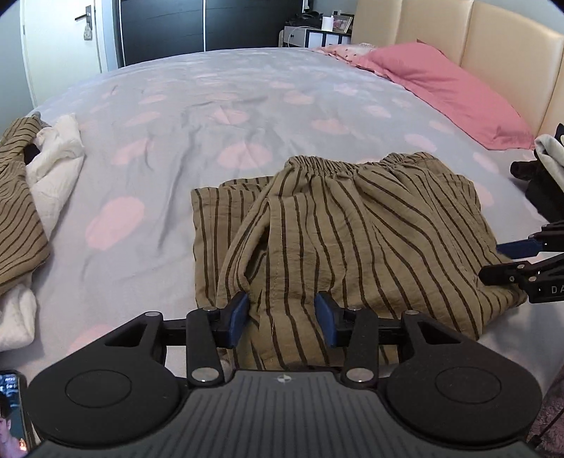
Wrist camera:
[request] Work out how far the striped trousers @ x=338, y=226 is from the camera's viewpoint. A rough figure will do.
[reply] 18 centimeters
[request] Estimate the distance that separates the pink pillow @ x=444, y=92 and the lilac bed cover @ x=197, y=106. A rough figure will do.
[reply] 74 centimeters
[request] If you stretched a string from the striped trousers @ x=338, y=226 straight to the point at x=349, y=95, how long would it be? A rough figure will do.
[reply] 54 centimeters
